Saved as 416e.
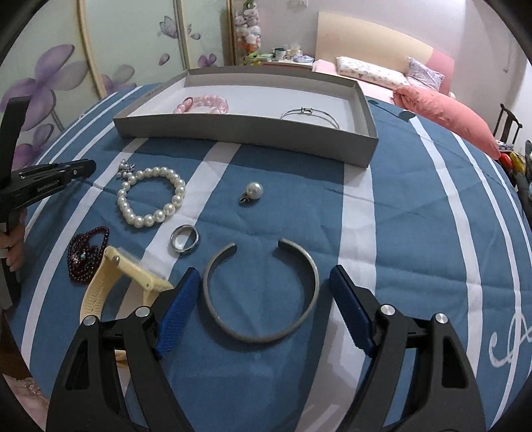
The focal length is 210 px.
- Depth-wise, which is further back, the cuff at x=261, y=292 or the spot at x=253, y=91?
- the spot at x=253, y=91
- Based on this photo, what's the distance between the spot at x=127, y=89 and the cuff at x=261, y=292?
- 0.643 metres
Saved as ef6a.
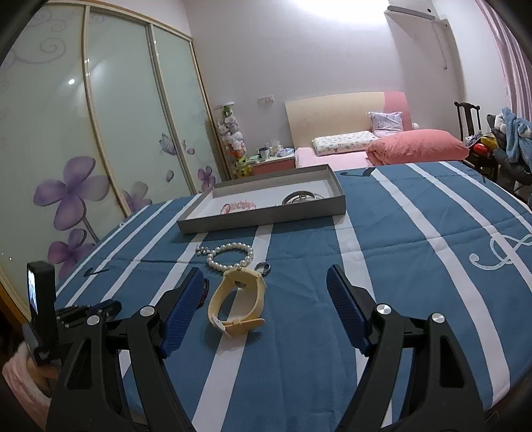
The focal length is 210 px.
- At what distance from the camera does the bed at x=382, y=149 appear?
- 1.086 metres
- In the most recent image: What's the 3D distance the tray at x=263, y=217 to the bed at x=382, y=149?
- 1.117 metres
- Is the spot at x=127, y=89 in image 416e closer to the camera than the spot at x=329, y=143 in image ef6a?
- yes
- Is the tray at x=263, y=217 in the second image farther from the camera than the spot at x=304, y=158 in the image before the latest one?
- yes
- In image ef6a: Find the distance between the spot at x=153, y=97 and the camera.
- 1.261 metres
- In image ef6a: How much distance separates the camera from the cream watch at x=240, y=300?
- 0.222 metres
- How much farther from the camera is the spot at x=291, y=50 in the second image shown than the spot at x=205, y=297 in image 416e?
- 1.616 metres
